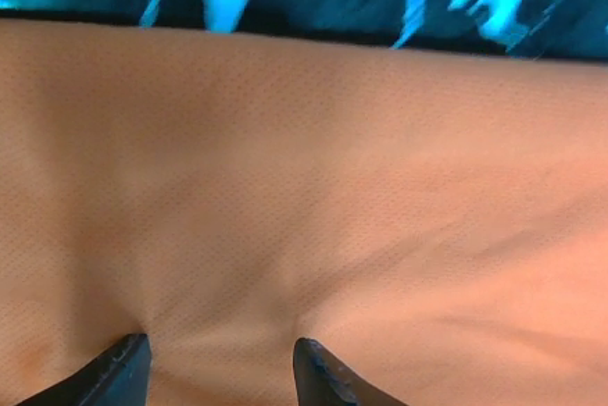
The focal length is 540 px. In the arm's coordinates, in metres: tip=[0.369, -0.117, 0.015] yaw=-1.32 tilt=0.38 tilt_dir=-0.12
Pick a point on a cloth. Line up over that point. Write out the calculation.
Cloth: pixel (20, 193)
Spot straight below the gripper: (215, 345)
Offset right in the image ≈ -0.045 m
Offset up in the image ≈ 0.047 m
Image right, in the arm's axes = (cos(yaw), sin(yaw)) = (cos(-1.32), sin(-1.32)) = (0.248, -0.969)
Image up, in the arm's axes = (-sin(yaw), cos(yaw)) = (0.969, 0.248)
Move = offset right * image right + offset up * image up = -0.045 * (0.248, -0.969) + 0.047 * (0.969, 0.248) = (0.034, 0.055) m
New position = tip + move = (0.369, -0.117) + (0.034, 0.055) = (0.403, -0.062) m
Distance to move = sqrt(0.034^2 + 0.055^2) = 0.065 m
Lined up before moving (within 0.02 m)? 0.065 >= 0.02, so no
